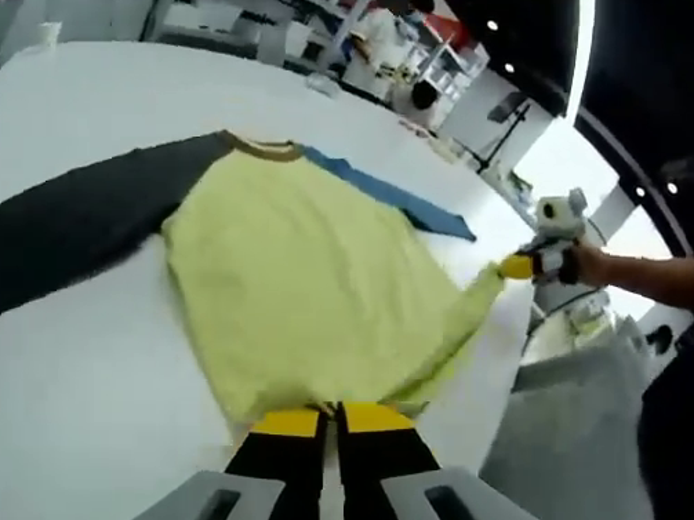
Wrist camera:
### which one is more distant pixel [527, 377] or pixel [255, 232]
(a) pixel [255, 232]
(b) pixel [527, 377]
b

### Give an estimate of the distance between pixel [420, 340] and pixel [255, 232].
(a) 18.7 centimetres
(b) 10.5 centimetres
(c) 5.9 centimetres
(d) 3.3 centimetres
a

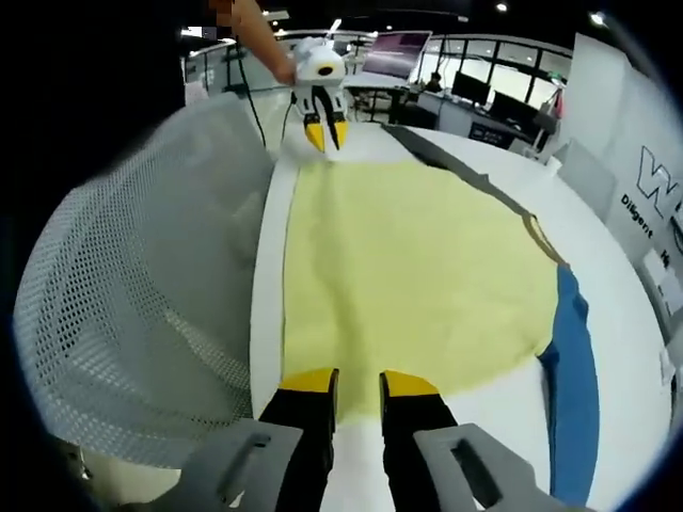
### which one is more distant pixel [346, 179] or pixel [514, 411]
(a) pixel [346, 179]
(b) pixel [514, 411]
a

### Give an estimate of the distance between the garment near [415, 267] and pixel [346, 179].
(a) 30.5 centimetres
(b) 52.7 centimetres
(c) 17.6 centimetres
c

